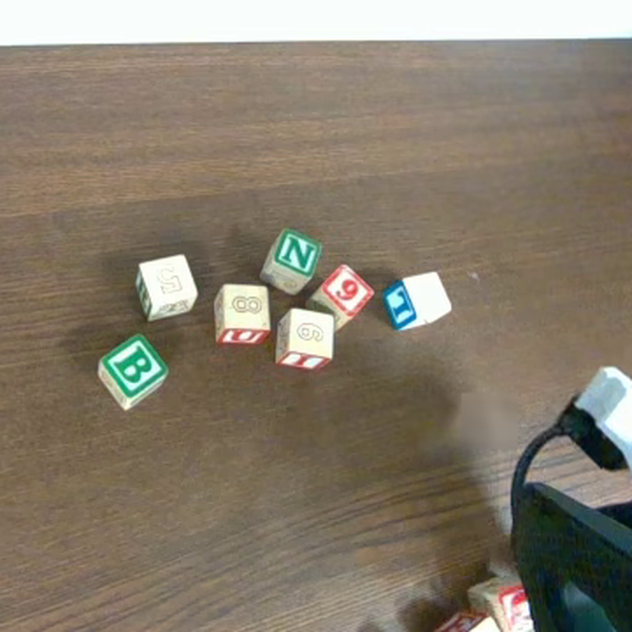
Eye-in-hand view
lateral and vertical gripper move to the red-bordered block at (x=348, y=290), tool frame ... 76 mm right, then 83 mm down
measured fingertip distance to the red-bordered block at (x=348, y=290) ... 311 mm
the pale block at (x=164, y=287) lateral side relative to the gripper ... left
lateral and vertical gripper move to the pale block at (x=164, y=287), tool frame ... 46 mm left, then 68 mm down
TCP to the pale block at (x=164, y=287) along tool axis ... 259 mm
